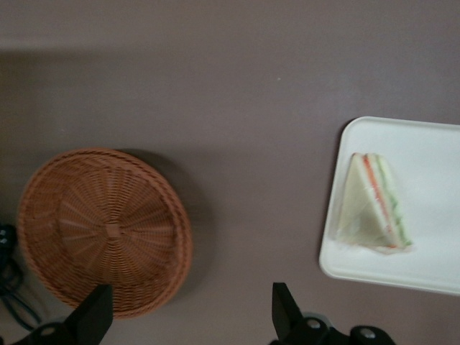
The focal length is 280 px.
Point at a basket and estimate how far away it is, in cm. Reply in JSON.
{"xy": [105, 231], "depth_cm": 48.4}
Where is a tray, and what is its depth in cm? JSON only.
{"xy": [423, 151], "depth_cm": 42.4}
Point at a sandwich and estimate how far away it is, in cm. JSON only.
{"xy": [374, 204], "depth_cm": 37.4}
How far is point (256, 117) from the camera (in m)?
0.439
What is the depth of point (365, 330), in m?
0.098
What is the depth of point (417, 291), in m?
0.467
